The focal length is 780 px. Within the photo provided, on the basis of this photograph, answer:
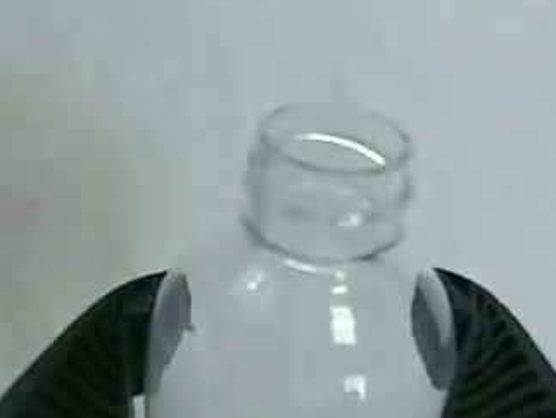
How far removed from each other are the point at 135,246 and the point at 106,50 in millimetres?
59

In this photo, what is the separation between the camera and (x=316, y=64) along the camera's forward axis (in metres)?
0.241

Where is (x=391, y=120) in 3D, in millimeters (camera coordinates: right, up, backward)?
(35, 28, -240)

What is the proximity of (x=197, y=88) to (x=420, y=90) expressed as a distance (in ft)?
0.227

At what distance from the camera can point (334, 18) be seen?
24.4cm

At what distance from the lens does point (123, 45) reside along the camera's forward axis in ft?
0.769

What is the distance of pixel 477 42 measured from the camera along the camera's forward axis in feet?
0.814

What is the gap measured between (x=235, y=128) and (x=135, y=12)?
46mm

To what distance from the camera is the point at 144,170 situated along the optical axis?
226mm

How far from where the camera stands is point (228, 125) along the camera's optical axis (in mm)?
233

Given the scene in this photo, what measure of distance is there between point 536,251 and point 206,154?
0.344 ft

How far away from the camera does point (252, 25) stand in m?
0.241

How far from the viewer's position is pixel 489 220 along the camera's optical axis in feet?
0.774

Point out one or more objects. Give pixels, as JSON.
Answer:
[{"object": "clear bottle", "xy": [328, 168]}]

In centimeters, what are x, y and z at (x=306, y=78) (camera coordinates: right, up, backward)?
(0.9, 4.0, -24.0)
